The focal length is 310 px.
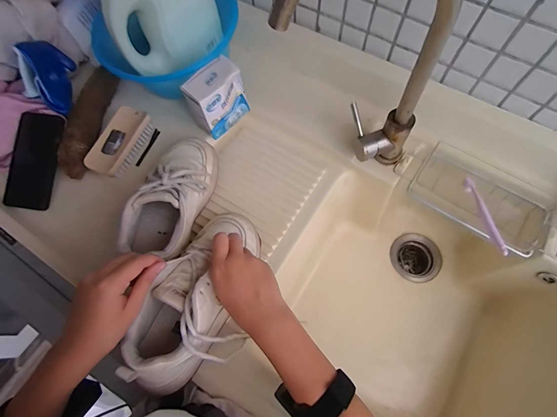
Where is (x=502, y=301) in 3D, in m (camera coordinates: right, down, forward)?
(0.421, 0.176, 0.574)

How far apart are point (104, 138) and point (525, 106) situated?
0.695 m

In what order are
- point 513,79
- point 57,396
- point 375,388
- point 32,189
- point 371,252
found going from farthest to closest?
point 371,252
point 375,388
point 32,189
point 513,79
point 57,396

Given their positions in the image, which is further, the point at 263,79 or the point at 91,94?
the point at 263,79

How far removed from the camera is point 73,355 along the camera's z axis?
29.5 cm

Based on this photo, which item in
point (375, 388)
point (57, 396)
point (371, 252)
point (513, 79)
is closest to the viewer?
point (57, 396)

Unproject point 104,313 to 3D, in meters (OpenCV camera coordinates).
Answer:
(-0.170, 0.103, 0.298)

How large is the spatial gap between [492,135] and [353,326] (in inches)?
17.06

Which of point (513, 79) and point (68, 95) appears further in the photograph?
point (68, 95)

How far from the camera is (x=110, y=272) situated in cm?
31.3

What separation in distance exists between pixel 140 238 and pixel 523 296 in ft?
2.145

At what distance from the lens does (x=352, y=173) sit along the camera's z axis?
21.95 inches

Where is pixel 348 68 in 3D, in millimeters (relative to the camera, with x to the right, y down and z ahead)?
(133, -268, 582)

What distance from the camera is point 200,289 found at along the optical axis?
0.349 metres

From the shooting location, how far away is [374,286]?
652mm

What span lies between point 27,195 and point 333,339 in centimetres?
61.3

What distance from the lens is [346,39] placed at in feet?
1.870

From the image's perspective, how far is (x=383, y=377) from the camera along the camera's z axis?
0.580m

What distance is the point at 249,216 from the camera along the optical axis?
1.685 feet

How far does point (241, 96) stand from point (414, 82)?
0.286 m

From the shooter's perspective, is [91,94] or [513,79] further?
[91,94]

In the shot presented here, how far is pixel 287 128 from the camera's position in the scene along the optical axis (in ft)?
1.996

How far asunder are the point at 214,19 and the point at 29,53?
0.958 feet
